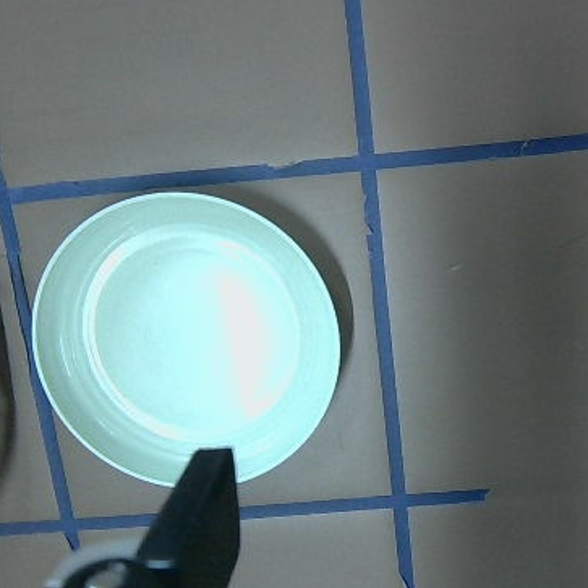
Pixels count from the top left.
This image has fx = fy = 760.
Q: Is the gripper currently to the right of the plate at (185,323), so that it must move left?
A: Yes
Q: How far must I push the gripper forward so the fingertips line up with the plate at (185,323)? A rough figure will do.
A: 331 millimeters
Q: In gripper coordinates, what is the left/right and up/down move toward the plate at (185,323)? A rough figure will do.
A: 165 millimeters to the left, 57 millimeters down
